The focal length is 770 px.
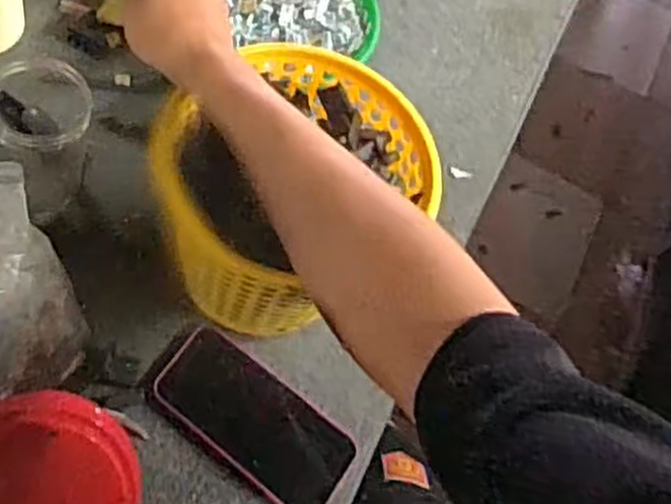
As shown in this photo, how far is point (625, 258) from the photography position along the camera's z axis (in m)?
2.099

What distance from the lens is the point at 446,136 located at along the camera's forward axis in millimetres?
855

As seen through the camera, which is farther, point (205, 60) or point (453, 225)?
point (453, 225)

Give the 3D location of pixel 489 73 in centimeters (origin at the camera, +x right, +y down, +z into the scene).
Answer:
(16.9, -20.6, 91.1)

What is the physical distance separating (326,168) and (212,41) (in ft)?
0.416

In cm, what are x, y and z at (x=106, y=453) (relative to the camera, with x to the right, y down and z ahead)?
(-16.4, 14.2, 55.9)

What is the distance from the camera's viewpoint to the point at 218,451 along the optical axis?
64.3 centimetres

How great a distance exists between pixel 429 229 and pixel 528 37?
54.6 cm

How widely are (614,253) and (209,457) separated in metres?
1.670

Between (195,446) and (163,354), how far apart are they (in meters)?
0.076

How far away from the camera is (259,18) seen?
756mm

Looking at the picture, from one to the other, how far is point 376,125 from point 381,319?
8.15 inches

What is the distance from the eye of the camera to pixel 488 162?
0.853 metres

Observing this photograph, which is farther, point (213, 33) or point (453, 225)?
point (453, 225)

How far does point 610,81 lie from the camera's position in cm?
226.9

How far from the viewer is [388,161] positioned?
635 millimetres

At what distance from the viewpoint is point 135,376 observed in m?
0.633

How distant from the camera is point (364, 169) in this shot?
48.7 cm

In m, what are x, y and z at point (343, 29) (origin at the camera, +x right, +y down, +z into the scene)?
(0.008, -0.226, 0.780)
